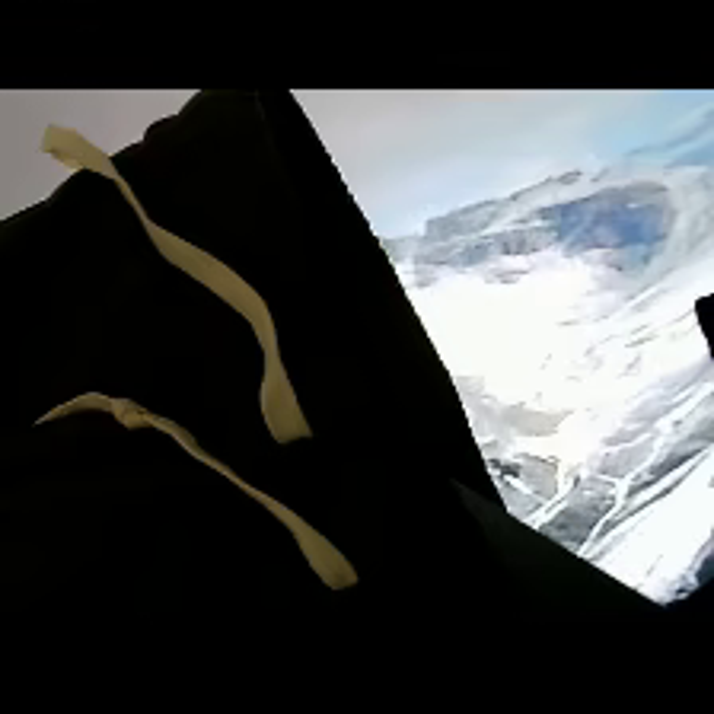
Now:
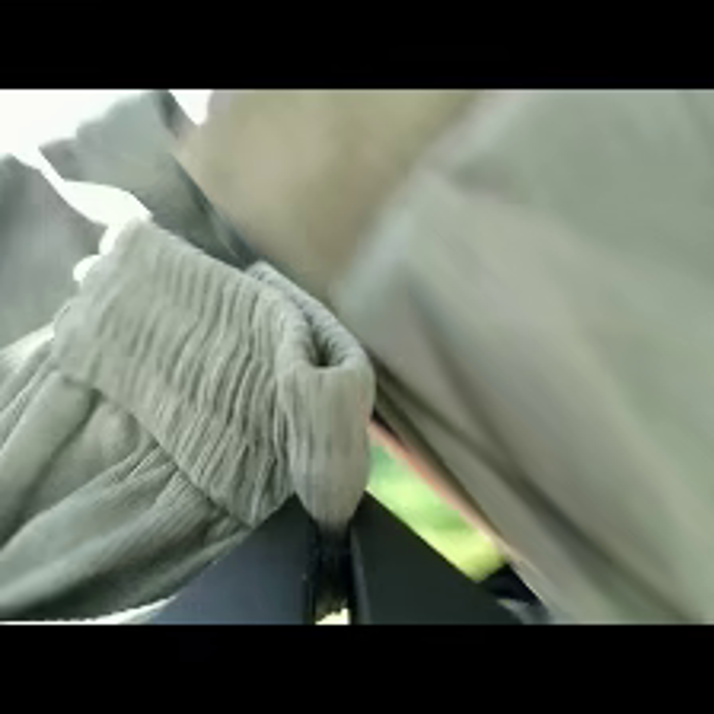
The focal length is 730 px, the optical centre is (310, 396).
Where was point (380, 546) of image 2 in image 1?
on the gripper
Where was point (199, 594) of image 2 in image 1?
moved
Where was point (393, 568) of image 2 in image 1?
on the gripper
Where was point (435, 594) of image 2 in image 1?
on the gripper
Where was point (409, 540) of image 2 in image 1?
on the gripper
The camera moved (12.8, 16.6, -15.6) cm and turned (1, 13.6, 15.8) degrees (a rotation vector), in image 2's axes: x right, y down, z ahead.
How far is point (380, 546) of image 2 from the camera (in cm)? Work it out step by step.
Match in image 1: it moves with the camera, so can't triangulate
Estimated depth ~ 15.2 cm
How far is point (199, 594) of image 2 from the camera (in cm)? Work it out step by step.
Match in image 1: it moved, so can't triangulate
Estimated depth ~ 12.9 cm
